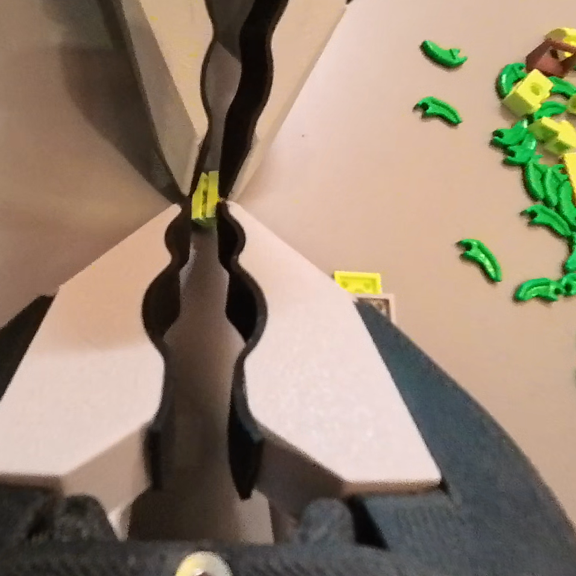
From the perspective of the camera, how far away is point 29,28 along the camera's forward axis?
5.85 inches

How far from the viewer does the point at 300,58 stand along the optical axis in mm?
133

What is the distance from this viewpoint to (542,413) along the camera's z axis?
0.185 metres

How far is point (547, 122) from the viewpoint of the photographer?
0.206 meters

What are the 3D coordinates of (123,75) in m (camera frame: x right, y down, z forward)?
(-0.059, -0.076, 0.157)

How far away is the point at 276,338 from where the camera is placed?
0.287 ft

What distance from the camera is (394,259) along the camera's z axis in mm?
179

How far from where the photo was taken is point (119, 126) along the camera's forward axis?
0.502 ft

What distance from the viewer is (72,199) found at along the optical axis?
0.143m

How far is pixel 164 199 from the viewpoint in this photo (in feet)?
0.505

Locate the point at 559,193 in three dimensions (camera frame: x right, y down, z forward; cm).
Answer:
(10.1, -3.9, 20.6)
